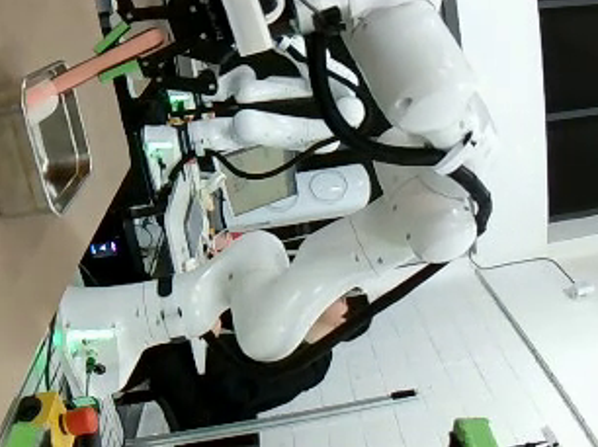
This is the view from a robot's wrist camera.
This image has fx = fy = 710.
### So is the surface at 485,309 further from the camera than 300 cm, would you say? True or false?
True.

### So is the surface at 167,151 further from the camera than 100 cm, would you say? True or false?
True.

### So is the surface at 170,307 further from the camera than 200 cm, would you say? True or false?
False.

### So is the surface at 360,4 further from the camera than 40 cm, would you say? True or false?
True.

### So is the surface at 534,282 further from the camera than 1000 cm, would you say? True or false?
False.

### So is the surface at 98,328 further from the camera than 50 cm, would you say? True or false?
True.

